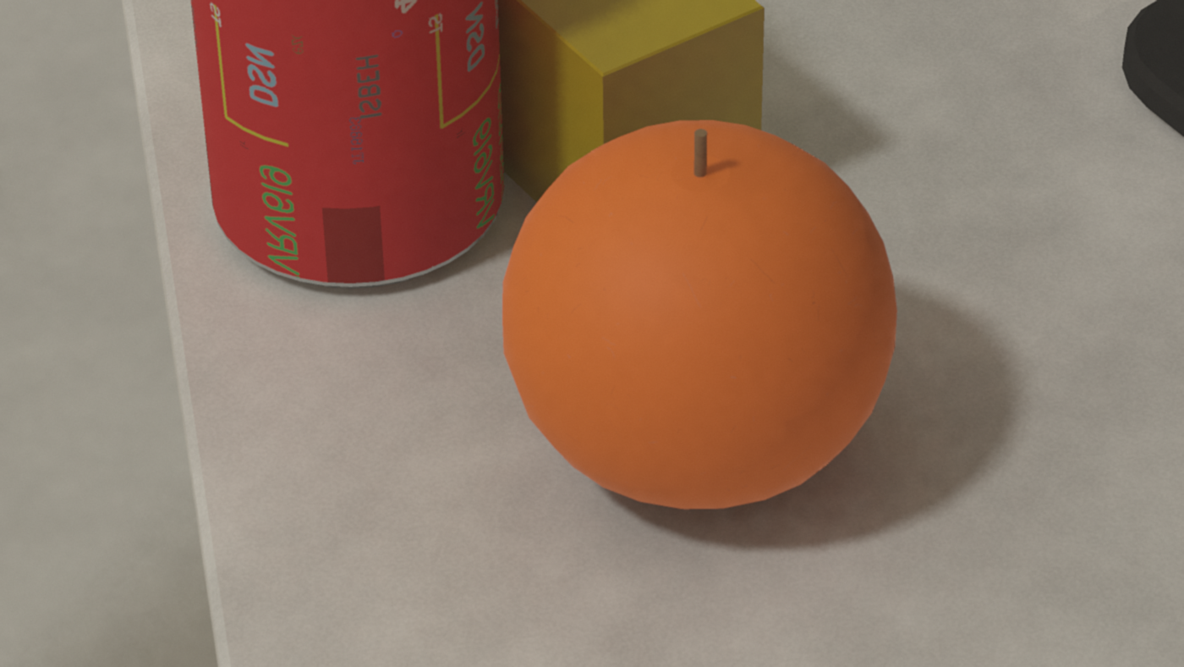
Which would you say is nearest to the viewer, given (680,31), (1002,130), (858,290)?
(858,290)

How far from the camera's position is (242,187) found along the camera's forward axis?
77.6 cm

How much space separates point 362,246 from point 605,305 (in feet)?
0.333

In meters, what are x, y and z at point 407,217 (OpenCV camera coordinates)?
(-0.040, -0.025, 0.773)

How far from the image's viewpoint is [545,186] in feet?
2.630

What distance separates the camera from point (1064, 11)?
0.862 metres

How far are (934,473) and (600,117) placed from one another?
4.15 inches

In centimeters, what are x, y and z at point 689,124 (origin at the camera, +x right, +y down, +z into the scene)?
(2.0, -4.2, 72.0)

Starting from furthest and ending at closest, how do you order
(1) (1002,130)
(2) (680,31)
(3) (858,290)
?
1. (1) (1002,130)
2. (2) (680,31)
3. (3) (858,290)

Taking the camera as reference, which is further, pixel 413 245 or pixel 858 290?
pixel 413 245

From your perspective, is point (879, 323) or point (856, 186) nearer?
point (879, 323)

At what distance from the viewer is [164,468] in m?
1.639

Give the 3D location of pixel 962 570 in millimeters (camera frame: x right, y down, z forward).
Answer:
(75, 48, 721)

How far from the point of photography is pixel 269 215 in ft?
2.543

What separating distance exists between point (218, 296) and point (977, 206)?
0.172 meters

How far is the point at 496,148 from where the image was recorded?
31.03 inches

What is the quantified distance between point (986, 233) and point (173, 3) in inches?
8.28

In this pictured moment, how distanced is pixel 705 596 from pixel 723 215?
0.261ft

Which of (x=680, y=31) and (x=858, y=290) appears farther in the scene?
(x=680, y=31)

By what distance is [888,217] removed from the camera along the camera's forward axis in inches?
31.68

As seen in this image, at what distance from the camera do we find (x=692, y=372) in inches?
27.02

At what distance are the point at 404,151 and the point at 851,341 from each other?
118 mm

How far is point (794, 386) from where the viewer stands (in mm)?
692
